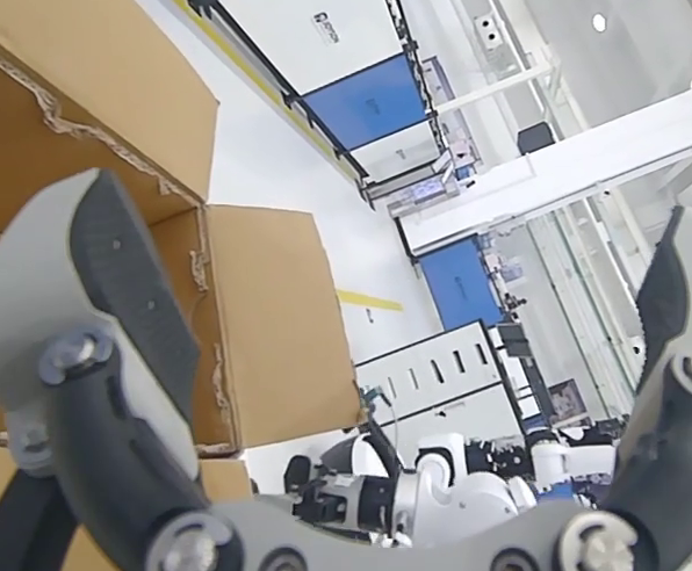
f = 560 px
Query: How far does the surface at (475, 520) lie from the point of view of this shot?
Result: 23 in
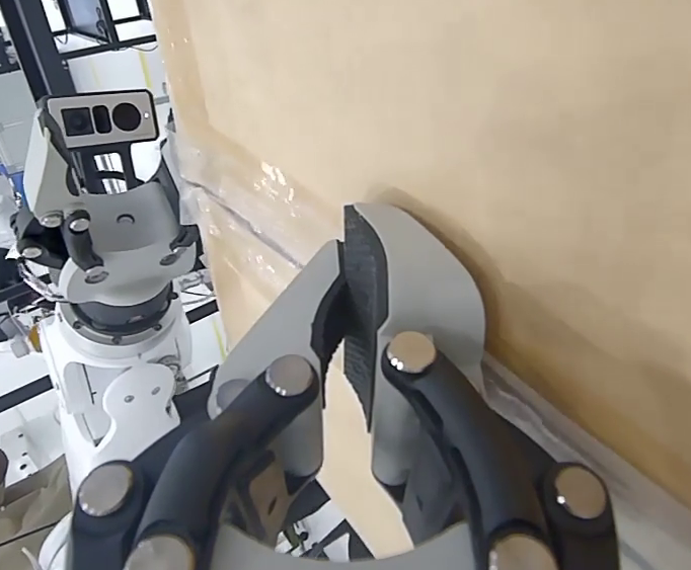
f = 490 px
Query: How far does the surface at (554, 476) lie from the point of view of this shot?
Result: 3 in
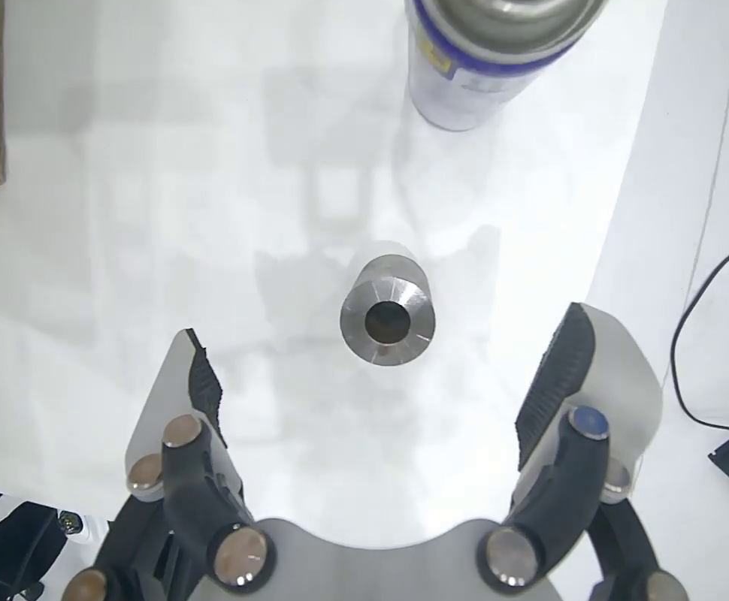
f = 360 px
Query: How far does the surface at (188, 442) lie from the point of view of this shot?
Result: 3 in
